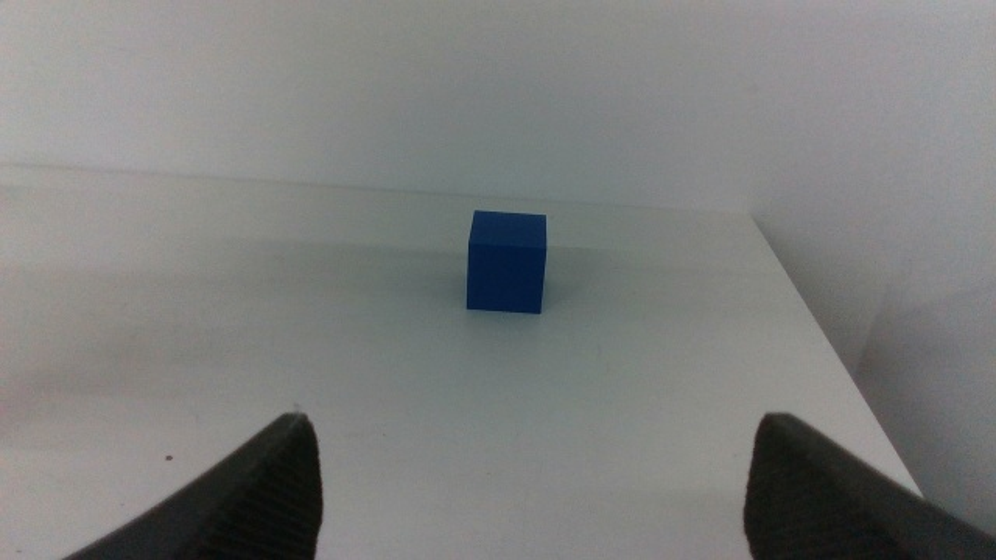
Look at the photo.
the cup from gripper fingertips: cup not found
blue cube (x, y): (508, 262)
